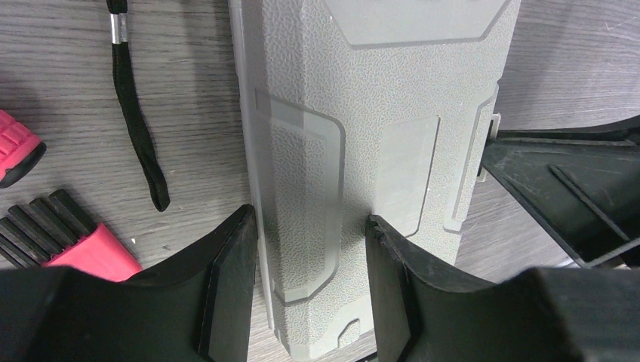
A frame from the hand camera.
The hex keys seen at x=64, y=237 lies at roughly 12.6 centimetres from the camera.
As for the surface at x=615, y=84 and the surface at x=563, y=180, the farther away is the surface at x=615, y=84.
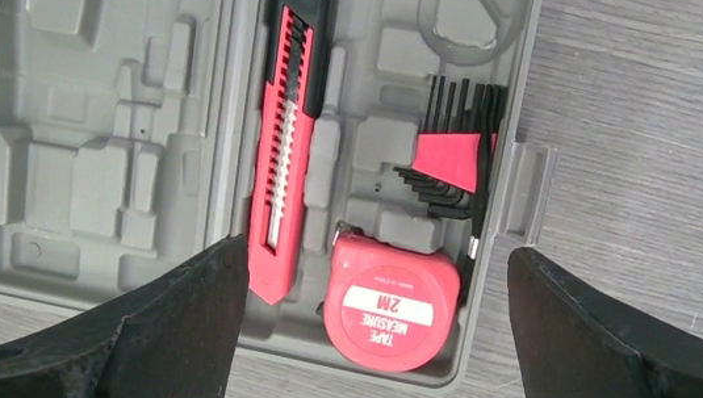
The surface at x=284, y=251 lies at roughly 26.7 centimetres from the camera.
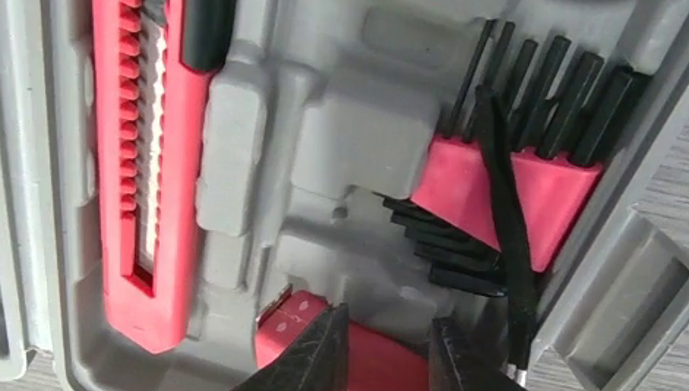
The surface at x=597, y=139 lies at roughly 12.4 centimetres from the camera.
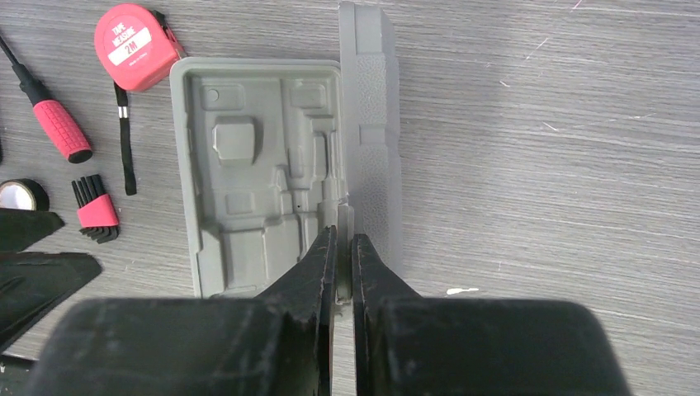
The case lid seen at x=368, y=124 lies at roughly 14.3 centimetres from the camera.
